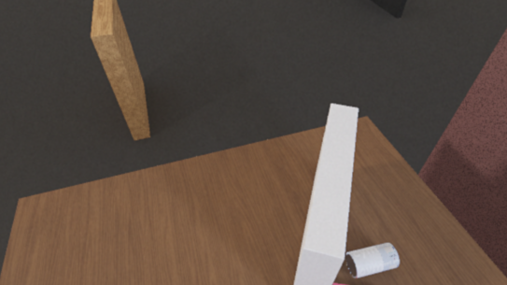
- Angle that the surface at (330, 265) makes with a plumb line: 0°
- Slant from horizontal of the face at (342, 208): 0°
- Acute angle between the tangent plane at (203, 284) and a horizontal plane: 0°
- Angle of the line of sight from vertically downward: 44°
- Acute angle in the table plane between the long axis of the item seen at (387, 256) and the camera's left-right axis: 12°
